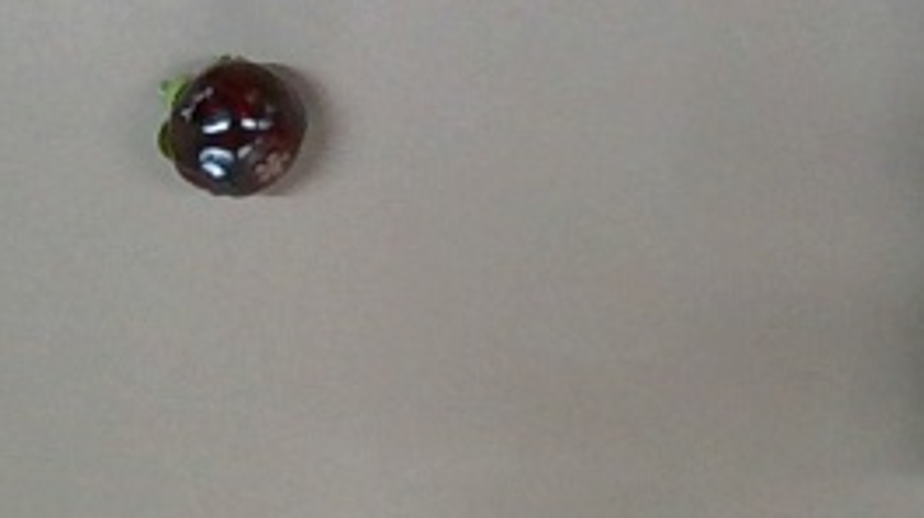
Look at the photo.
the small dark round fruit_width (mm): 59
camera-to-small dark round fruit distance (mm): 588
